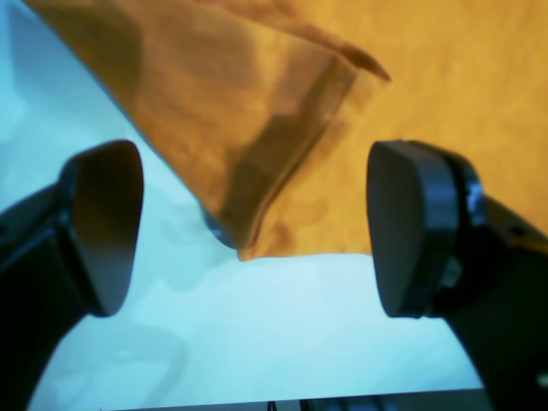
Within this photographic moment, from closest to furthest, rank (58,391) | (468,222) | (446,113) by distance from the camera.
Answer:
(468,222) < (446,113) < (58,391)

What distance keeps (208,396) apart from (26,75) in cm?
21.6

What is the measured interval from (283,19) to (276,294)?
0.467 ft

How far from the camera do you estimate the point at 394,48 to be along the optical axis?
17.0cm

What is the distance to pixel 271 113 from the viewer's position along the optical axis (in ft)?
0.499

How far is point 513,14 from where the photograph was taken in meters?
0.169

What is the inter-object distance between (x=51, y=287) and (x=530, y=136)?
212 mm

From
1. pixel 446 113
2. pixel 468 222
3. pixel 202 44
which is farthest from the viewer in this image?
pixel 446 113

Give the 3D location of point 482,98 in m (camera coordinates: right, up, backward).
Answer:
(0.094, 0.049, -0.187)

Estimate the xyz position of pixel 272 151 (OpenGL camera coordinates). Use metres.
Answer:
(-0.001, 0.021, -0.162)

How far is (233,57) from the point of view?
0.141 m

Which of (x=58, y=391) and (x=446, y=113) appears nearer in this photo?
(x=446, y=113)

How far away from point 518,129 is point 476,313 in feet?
0.495

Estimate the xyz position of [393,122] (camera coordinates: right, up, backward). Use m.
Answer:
(0.054, 0.038, -0.187)

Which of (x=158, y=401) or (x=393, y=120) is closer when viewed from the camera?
(x=393, y=120)

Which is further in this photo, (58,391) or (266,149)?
(58,391)

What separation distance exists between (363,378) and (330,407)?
2.82 inches

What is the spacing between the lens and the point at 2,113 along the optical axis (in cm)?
16.5

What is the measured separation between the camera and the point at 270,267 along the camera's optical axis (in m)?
0.220

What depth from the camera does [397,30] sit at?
16.6 centimetres

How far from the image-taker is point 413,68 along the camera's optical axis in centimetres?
17.5

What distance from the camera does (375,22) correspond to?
163mm

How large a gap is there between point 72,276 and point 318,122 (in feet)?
0.318
